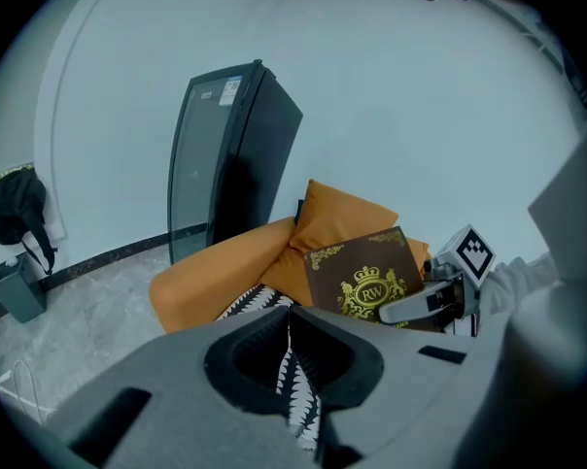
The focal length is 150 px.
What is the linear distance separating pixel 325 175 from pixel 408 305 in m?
0.64

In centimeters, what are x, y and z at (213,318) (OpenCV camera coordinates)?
(-20.4, 21.5, 31.5)

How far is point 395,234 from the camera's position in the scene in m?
0.20

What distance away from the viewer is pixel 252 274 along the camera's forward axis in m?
0.42

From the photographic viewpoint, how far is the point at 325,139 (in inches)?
24.24

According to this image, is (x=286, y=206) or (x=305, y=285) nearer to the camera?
(x=305, y=285)

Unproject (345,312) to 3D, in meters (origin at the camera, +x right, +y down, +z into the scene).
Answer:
(0.068, 0.101, 0.173)

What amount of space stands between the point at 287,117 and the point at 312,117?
0.16 metres

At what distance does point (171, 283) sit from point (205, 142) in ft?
1.51

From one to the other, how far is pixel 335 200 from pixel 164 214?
39.95 inches

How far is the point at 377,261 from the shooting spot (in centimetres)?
18.6

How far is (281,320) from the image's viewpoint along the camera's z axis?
0.09 m

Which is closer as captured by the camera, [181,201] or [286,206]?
[181,201]

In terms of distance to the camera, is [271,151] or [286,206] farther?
[286,206]

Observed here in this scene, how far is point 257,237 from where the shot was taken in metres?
0.46

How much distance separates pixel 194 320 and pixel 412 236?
83.9cm

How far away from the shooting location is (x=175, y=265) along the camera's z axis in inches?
9.72

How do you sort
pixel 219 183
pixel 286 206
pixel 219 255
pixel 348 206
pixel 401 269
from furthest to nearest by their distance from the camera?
pixel 286 206 → pixel 348 206 → pixel 219 183 → pixel 219 255 → pixel 401 269

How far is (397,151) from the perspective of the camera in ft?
1.67

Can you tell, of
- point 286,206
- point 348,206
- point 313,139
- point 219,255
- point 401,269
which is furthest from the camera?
point 286,206

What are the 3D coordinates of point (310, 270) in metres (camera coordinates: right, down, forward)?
(0.024, 0.050, 0.201)

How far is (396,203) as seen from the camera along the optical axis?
570 millimetres

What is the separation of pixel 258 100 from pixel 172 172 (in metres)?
0.48
